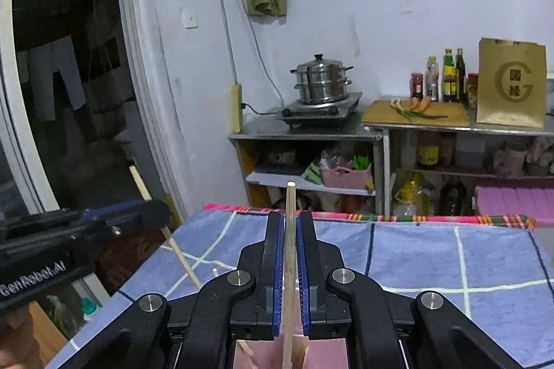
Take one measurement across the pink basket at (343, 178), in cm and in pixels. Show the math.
Actual size ≈ 22.2 cm
Edges: (322, 179), (371, 177)
Size in pixels = √((371 - 322)² + (179 - 177)²) = 49 px
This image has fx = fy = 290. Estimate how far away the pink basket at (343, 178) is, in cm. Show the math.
Distance from the camera = focal length × actual size / size in pixels = 290 × 22.2 / 49 = 131.4 cm
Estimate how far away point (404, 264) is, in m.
0.421
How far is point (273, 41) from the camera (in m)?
1.636
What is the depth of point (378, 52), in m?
1.383
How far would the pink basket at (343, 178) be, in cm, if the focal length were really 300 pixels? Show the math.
Distance from the camera = focal length × actual size / size in pixels = 300 × 22.2 / 49 = 135.9 cm
